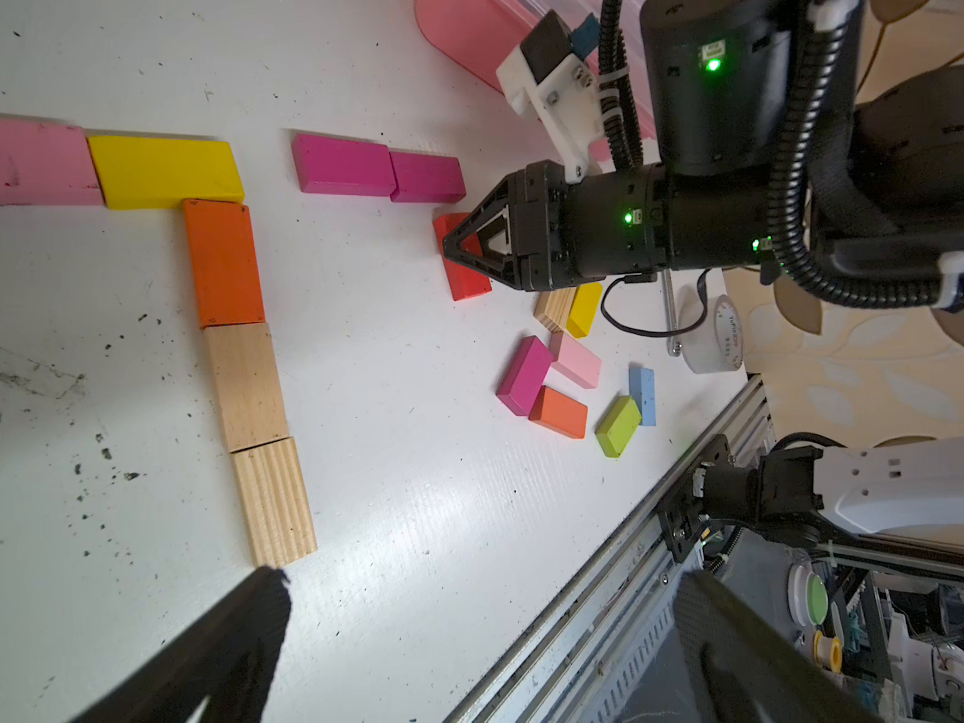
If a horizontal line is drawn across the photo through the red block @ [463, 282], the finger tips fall below it.
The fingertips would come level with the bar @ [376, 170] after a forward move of 230 mm.
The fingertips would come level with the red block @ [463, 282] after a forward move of 236 mm.
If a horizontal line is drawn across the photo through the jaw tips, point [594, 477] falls above it.
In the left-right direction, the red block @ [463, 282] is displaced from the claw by 16 mm to the left.
